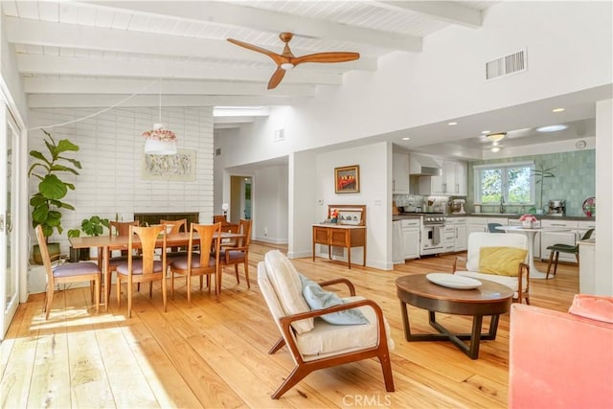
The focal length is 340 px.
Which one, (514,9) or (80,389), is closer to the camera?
(80,389)

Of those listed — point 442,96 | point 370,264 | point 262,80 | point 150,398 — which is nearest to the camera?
point 150,398

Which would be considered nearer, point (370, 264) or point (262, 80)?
point (262, 80)

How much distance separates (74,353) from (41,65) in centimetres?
338

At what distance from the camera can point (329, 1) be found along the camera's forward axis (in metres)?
3.32

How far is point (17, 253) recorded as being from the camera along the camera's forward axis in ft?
12.7

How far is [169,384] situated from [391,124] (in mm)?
4212

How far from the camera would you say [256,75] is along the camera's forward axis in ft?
16.1

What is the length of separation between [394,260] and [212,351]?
4.42 meters

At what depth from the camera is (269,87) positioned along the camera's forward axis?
4203 millimetres

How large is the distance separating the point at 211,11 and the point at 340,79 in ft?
10.4

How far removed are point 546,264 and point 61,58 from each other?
26.7 ft

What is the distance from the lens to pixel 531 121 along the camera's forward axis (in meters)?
4.31

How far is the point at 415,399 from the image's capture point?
1.99 meters

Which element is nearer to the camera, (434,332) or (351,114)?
(434,332)

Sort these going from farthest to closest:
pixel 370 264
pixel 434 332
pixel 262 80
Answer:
pixel 370 264
pixel 262 80
pixel 434 332

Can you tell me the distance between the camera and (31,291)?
4301 mm

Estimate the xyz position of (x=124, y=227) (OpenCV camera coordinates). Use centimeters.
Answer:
(-246, 31, 458)

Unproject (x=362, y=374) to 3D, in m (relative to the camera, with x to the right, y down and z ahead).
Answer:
(0.38, 1.16, 2.31)

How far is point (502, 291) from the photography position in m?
2.53

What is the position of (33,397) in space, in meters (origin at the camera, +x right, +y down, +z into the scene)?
(-1.62, 1.14, 2.01)

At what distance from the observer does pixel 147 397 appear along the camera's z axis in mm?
2008

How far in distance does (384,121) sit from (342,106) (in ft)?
3.69
